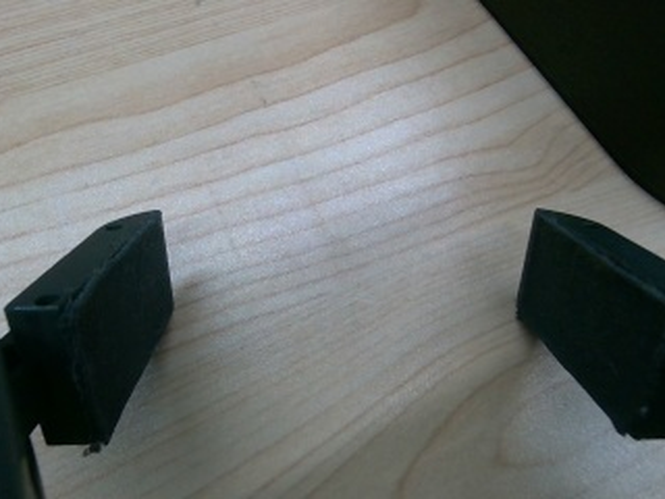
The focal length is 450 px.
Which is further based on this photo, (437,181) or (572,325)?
(437,181)

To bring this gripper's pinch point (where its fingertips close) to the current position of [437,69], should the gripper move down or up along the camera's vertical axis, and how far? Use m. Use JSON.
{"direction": "up", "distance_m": 0.048}

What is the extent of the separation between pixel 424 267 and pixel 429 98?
0.05 metres

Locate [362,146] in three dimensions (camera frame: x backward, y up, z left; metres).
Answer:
(-0.120, 0.027, -0.008)

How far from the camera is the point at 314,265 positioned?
10.5 centimetres

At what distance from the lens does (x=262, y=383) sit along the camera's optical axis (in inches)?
3.70

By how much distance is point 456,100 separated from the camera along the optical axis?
0.417 feet

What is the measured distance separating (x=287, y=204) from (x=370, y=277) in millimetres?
27

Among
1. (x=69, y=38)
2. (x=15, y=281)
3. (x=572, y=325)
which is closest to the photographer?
(x=572, y=325)

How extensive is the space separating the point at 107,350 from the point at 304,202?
2.36 inches

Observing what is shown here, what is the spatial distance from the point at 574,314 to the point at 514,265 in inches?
1.15

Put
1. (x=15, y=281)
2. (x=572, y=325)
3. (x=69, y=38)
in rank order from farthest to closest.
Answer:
(x=69, y=38) > (x=15, y=281) > (x=572, y=325)

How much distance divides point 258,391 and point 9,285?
0.206ft

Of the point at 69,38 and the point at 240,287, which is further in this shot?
the point at 69,38

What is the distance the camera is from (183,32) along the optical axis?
0.14 metres

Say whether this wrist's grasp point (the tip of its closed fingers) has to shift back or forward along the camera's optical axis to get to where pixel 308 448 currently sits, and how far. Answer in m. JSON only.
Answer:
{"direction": "back", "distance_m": 0.018}

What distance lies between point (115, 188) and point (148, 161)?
0.036ft

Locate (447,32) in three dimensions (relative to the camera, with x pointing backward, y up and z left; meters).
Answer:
(-0.138, 0.066, -0.035)

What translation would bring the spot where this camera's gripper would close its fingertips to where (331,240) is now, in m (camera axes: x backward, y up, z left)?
(0.000, -0.002, 0.001)

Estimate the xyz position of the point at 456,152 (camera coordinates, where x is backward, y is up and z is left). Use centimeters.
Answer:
(-12.0, 2.5, -3.2)

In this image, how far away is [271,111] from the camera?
0.12m

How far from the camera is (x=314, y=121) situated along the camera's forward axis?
0.12 metres

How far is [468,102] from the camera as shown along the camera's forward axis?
0.417 ft

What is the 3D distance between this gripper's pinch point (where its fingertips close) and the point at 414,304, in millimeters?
25

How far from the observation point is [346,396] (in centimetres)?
9.4

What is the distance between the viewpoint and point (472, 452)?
0.09m
